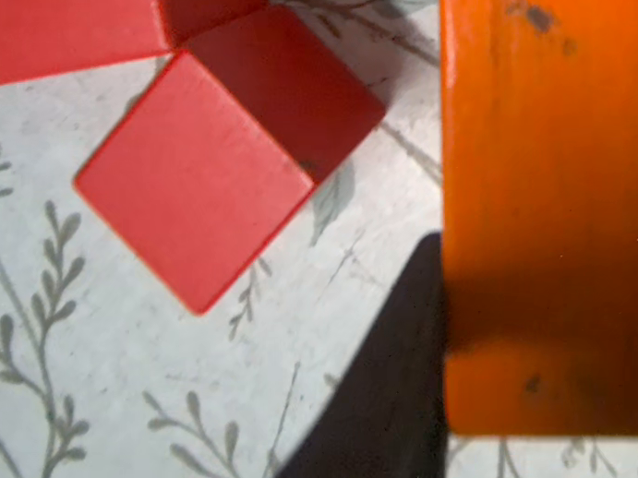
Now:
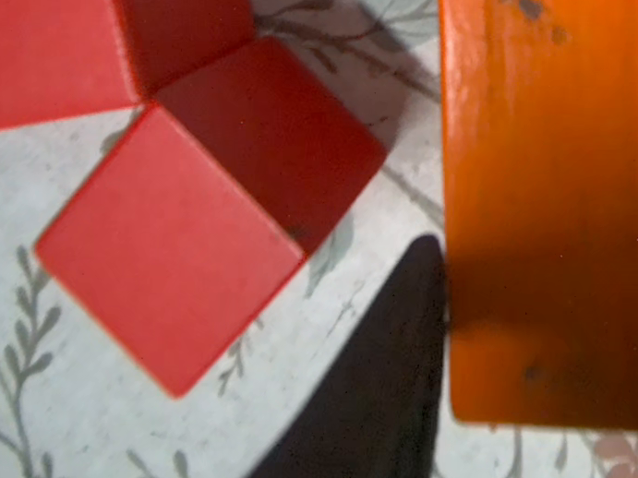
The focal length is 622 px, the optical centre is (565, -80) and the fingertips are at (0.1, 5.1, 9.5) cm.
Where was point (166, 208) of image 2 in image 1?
[193, 142]
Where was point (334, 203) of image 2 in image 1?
[339, 146]
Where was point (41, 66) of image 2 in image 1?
[82, 19]
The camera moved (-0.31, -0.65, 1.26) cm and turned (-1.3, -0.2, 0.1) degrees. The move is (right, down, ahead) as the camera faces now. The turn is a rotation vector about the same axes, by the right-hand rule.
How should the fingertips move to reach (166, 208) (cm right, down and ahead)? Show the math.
Same point in image 1: (193, 142)
Lens distortion: small
Corrected for the turn = (193, 142) rotated by (1.3, 0.2, -0.1) degrees = (199, 126)
Disparity in y = 126 - 208 = -82 px
Pixels from centre = 126 - (-80) = 206 px
Depth = (focal length * move down - pixels from centre * move ahead) / disparity = (622 * (-0.65) - 206 * 1.26) / (-82) = (-404.3 - 259.56) / (-82) = -663.86 / (-82) = 8.1 cm
Right of the camera ~ -5.2 cm
Down from the camera ~ 3.5 cm
Offset = (right, down, depth) - fingertips = (-5.2, 3.5, 8.1) - (0.1, 5.1, 9.5) = (-5.3, -1.6, -1.4) cm
If I closed now, would that point be between the fingertips? no
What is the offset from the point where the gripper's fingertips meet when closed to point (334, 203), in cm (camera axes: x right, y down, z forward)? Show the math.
Same point in image 1: (339, 146)
Lens distortion: small
Corrected for the turn = (339, 146) rotated by (1.3, 0.2, -0.1) degrees = (344, 130)
Disparity in y = 130 - 203 = -73 px
Pixels from centre = 130 - (-80) = 210 px
Depth = (focal length * move down - pixels from centre * move ahead) / disparity = (622 * (-0.65) - 210 * 1.26) / (-73) = (-404.3 - 264.6) / (-73) = -668.9 / (-73) = 9.2 cm
Right of the camera ~ -3.4 cm
Down from the camera ~ 3.9 cm
Offset = (right, down, depth) - fingertips = (-3.4, 3.9, 9.2) - (0.1, 5.1, 9.5) = (-3.5, -1.2, -0.3) cm
If I closed now, would that point be between the fingertips? maybe
